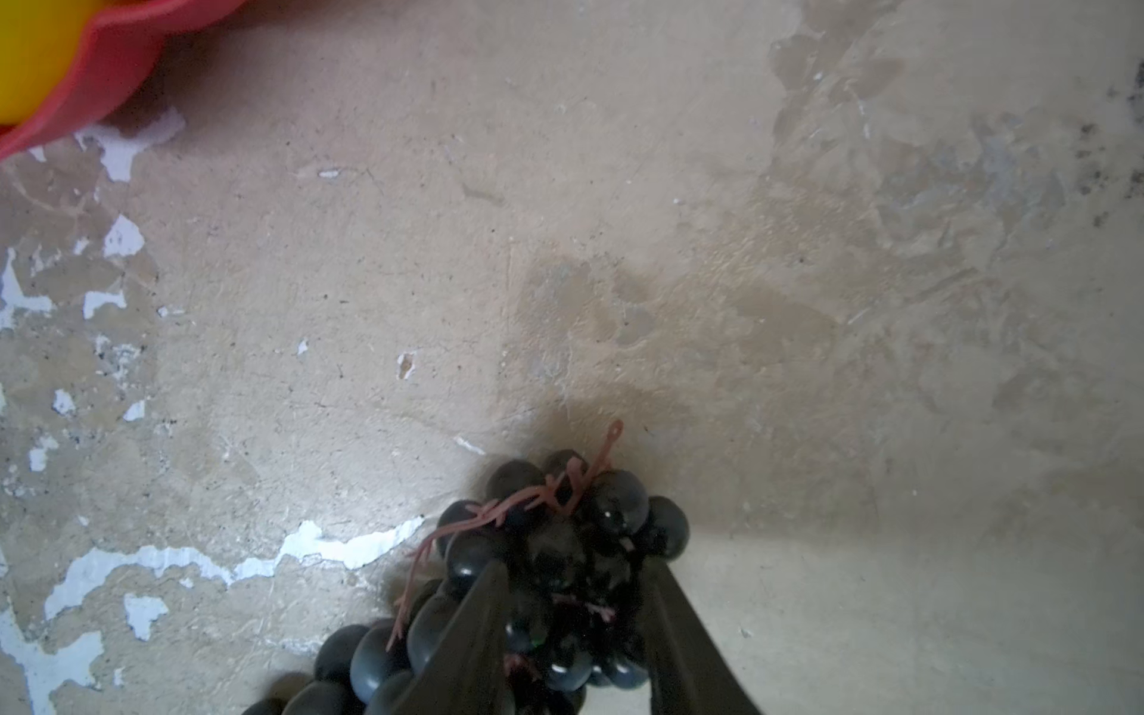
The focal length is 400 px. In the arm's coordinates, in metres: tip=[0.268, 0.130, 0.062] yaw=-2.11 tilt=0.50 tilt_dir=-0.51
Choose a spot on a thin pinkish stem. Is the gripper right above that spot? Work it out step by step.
Thin pinkish stem: at (538, 495)
Going straight down, the gripper lands at: (567, 562)
Offset right in the image ≈ -0.009 m
Offset up in the image ≈ 0.015 m
Image right, in the arm's axes = (cos(yaw), sin(yaw)) = (cos(-2.11), sin(-2.11)) = (-0.513, -0.858)
Image up, in the arm's axes = (-sin(yaw), cos(yaw)) = (0.858, -0.513)
Move = offset right * image right + offset up * image up = -0.009 * (-0.513, -0.858) + 0.015 * (0.858, -0.513) = (0.017, 0.000) m
New position = tip + move = (0.268, 0.130) + (0.017, 0.000) = (0.285, 0.130) m
Length of the move = sqrt(0.017^2 + 0.000^2) = 0.017 m
Lined up (within 0.02 m)? 0.017 < 0.02, so yes
